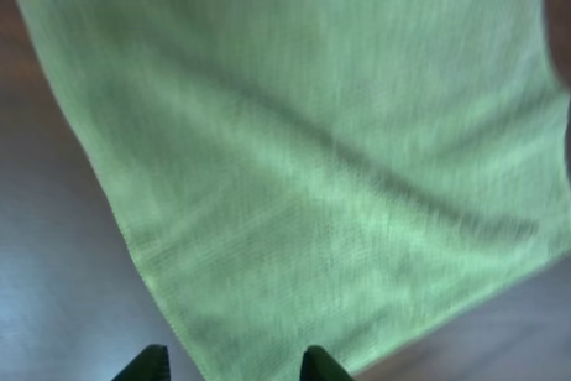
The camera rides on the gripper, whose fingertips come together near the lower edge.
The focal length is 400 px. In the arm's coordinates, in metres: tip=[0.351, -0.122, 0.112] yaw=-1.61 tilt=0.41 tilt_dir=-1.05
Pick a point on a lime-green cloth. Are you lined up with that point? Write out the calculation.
Lime-green cloth: at (320, 136)
Going straight down, the gripper lands at: (146, 233)
Offset right in the image ≈ 0.099 m
Offset up in the image ≈ 0.049 m
Image right, in the arm's axes = (cos(yaw), sin(yaw)) = (cos(-1.61), sin(-1.61)) = (-0.039, -0.999)
Image up, in the arm's axes = (-sin(yaw), cos(yaw)) = (0.999, -0.039)
Move = offset right × image right + offset up × image up = 0.099 × (-0.039, -0.999) + 0.049 × (0.999, -0.039) = (0.045, -0.101) m
Target = tip + move = (0.351, -0.122) + (0.045, -0.101) = (0.396, -0.223) m
Distance to move = √(0.045² + (-0.101)²) = 0.111 m
Lined up (within 0.02 m)? 0.111 ≥ 0.02, so no
